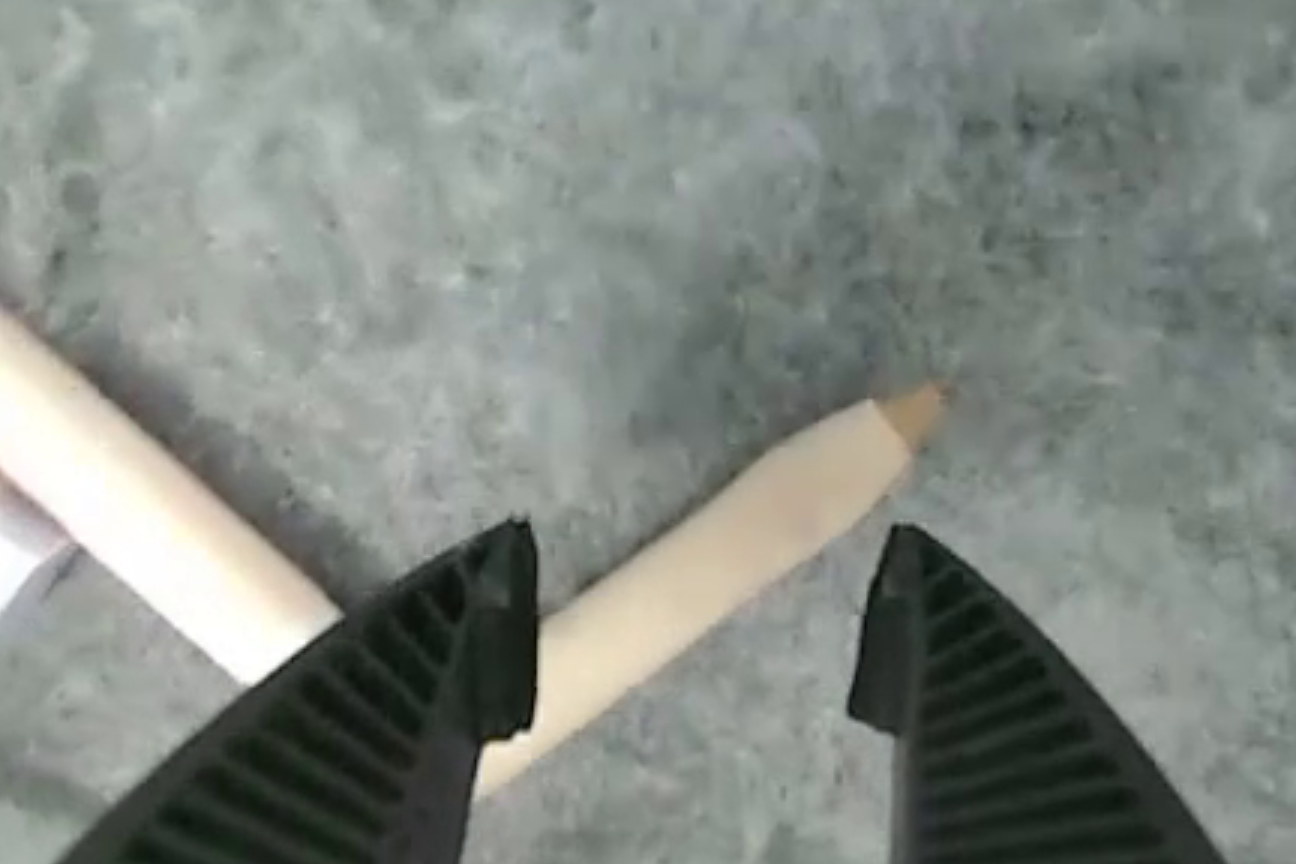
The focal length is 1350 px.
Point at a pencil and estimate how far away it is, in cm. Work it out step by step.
Pixel: (823, 478)
Edge pixels: (666, 534), (727, 615)
Span in the image = √((727 - 666)² + (615 - 534)²) = 101 px
Real span ≈ 1.1 cm
Distance = focal length × real span / span in the image = 1350 × 1.1 / 101 = 14.7 cm
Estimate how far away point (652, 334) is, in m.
0.145
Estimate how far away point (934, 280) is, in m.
0.141
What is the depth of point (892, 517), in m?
0.146
